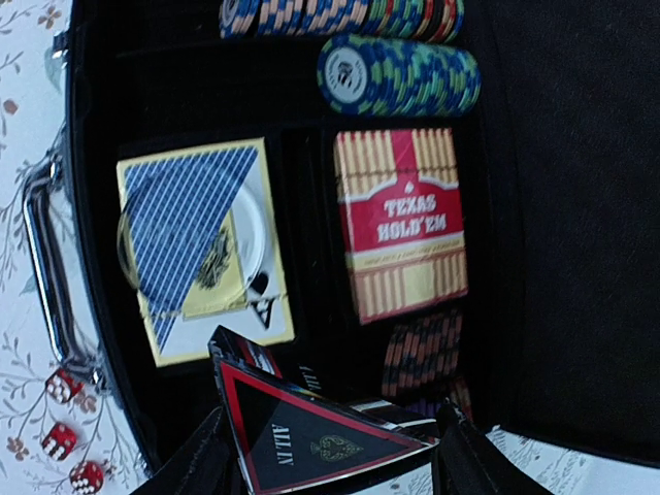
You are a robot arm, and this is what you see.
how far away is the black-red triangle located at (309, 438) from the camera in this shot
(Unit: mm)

~82 mm

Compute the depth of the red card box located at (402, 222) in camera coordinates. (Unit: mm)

~167 mm

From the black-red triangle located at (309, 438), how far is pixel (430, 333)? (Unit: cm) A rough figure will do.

~10 cm

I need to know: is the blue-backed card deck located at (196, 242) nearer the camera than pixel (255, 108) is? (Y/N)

Y

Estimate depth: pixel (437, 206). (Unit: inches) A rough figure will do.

~7 in

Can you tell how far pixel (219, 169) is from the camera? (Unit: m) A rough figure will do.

~0.14 m

